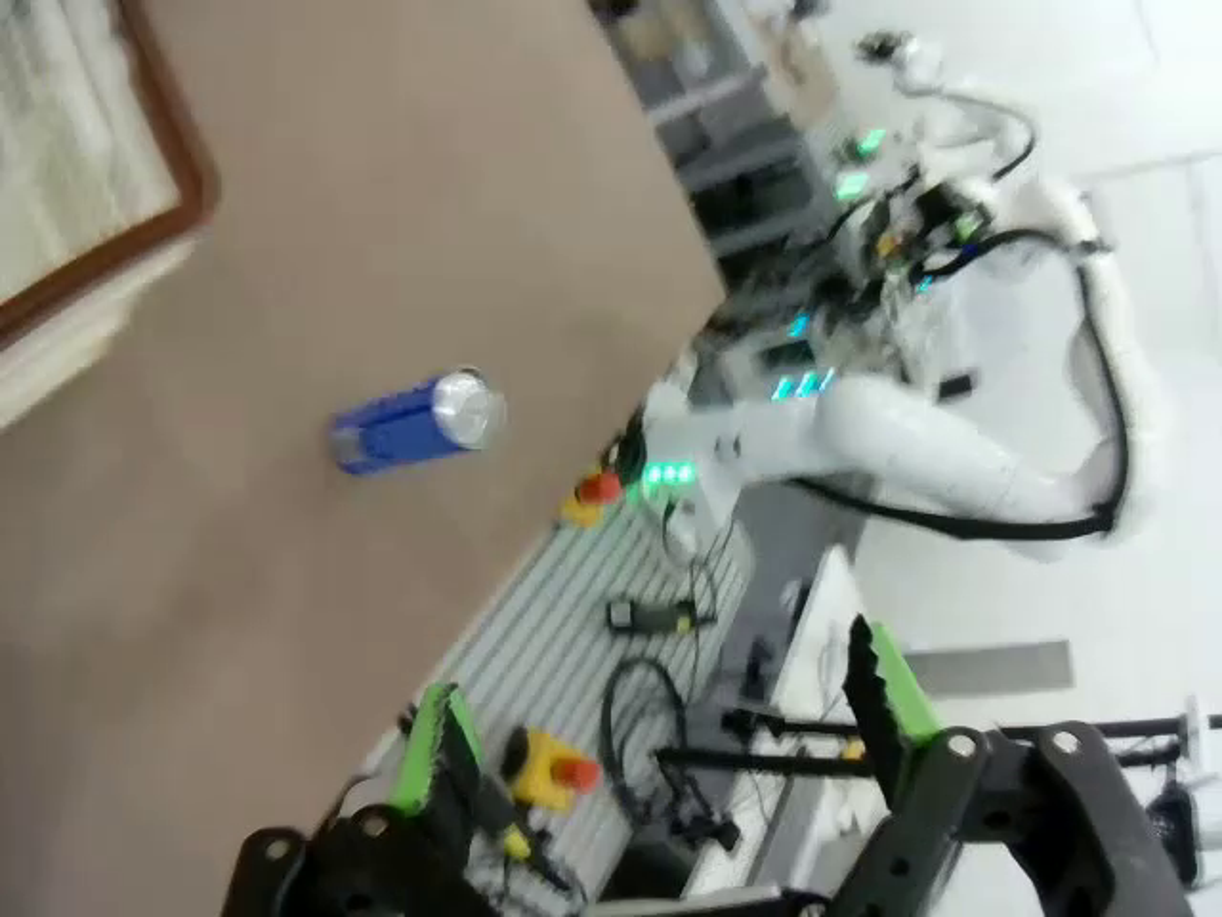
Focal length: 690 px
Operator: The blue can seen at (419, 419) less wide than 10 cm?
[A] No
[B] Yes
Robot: [B] Yes
